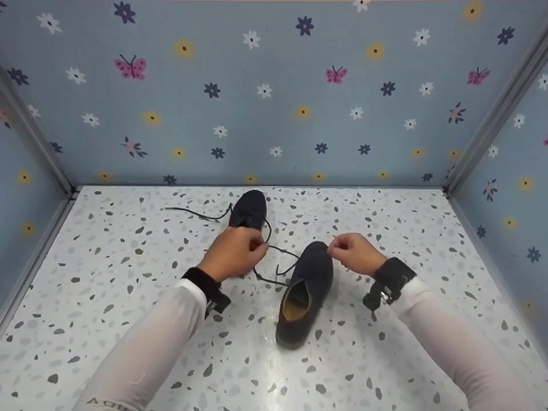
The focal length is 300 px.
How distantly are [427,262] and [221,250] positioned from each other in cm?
55.6

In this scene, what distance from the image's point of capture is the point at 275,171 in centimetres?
92.7

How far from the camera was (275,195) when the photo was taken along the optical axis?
2.986 feet

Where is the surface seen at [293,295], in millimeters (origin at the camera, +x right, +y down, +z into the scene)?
(42, 194, 639)

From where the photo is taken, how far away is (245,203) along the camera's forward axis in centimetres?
81.0

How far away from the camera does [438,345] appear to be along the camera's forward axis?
1.438 feet

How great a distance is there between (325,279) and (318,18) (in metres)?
0.564

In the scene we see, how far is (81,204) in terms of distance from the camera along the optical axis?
0.856 m

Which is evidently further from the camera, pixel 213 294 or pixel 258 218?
pixel 258 218

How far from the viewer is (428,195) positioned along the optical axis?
0.940 metres

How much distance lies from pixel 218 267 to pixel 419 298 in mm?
338

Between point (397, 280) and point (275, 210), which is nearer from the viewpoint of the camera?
point (397, 280)

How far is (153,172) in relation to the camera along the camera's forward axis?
3.012 ft

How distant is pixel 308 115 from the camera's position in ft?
2.604

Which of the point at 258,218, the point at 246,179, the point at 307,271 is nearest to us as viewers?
the point at 307,271

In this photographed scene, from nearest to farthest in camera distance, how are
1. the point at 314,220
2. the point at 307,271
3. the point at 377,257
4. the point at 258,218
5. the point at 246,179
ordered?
1. the point at 377,257
2. the point at 307,271
3. the point at 258,218
4. the point at 314,220
5. the point at 246,179

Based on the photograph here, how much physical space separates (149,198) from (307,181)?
46.6 centimetres

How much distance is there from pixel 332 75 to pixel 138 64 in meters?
0.438

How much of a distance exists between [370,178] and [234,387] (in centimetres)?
70.3

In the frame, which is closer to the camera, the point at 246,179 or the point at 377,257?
the point at 377,257

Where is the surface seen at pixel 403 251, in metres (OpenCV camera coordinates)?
(0.354, 0.125, 0.789)

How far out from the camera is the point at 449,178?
3.203 feet

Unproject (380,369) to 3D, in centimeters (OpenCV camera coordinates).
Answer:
(21.5, 33.2, 58.8)
